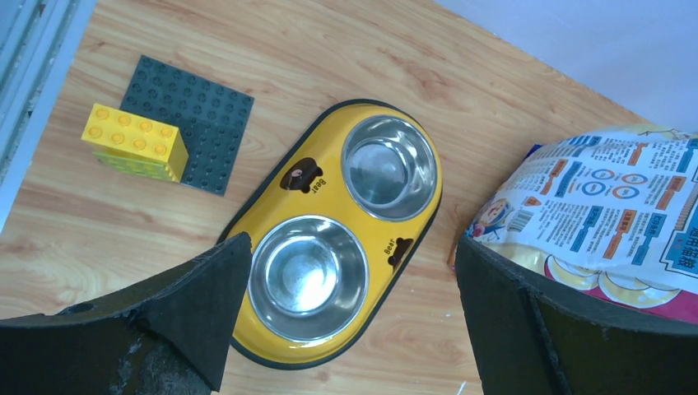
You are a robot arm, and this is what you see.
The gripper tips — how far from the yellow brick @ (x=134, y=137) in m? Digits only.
0.239
